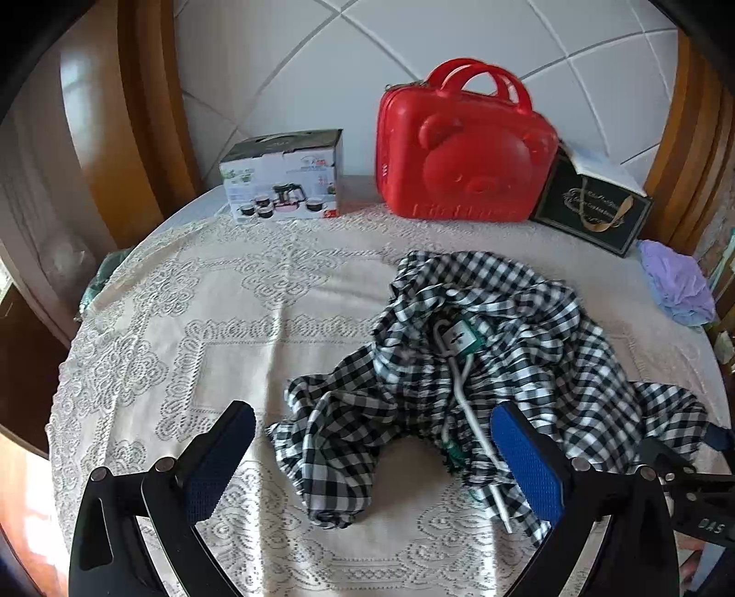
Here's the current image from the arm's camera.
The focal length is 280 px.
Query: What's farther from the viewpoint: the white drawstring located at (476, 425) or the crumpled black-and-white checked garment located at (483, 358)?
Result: crumpled black-and-white checked garment
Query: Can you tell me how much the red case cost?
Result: I can't tell its price
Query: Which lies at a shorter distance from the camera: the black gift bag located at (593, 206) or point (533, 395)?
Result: point (533, 395)
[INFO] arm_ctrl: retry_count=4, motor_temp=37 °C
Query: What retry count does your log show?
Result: The log shows a retry count of 4.
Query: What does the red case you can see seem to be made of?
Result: Hard plastic
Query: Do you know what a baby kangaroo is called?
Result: A joey
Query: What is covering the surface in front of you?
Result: A pale, lace-patterned cloth
